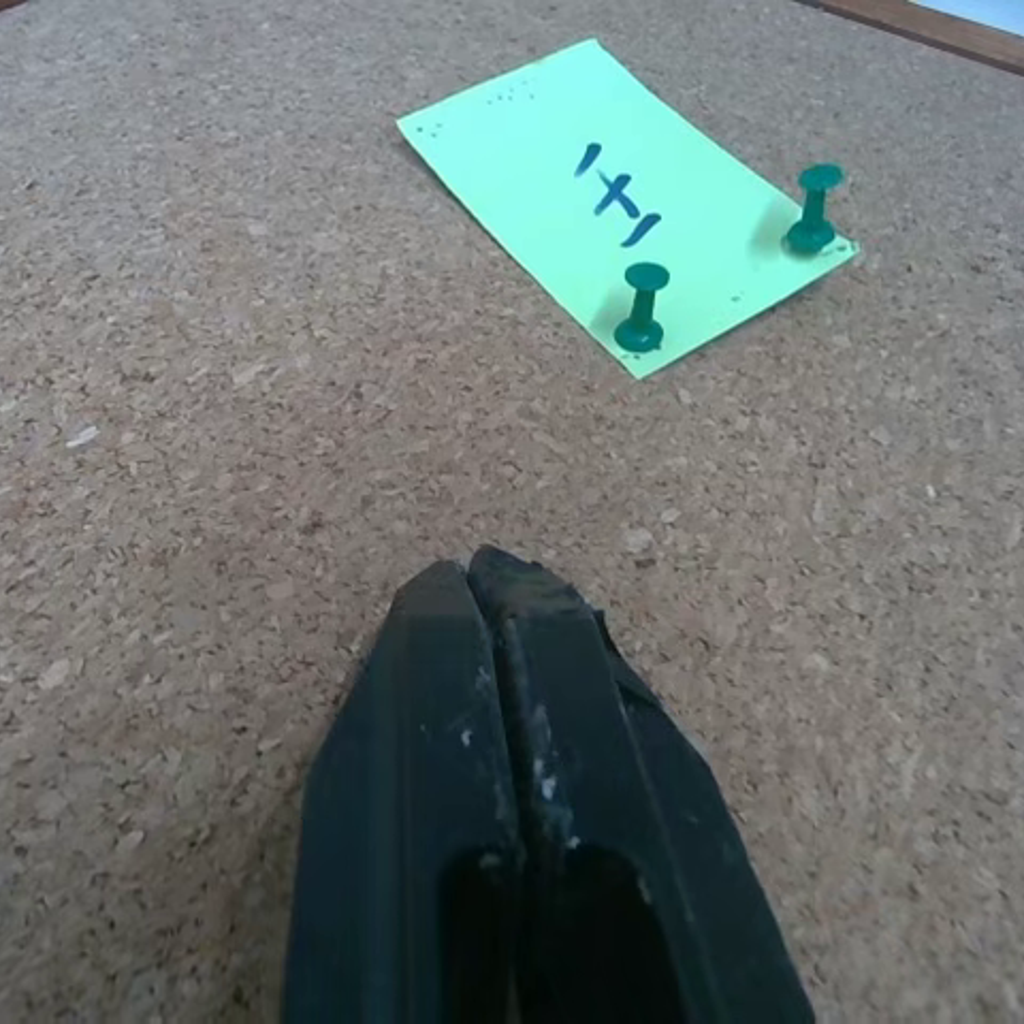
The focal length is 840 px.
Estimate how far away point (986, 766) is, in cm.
9.8
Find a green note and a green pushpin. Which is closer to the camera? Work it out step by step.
Green note: at (560, 139), depth: about 16.8 cm
Green pushpin: at (641, 331), depth: about 13.6 cm
Compare the depths: 13.6 < 16.8
Closer to the camera: green pushpin
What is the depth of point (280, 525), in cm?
11.0
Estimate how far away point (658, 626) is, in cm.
10.6
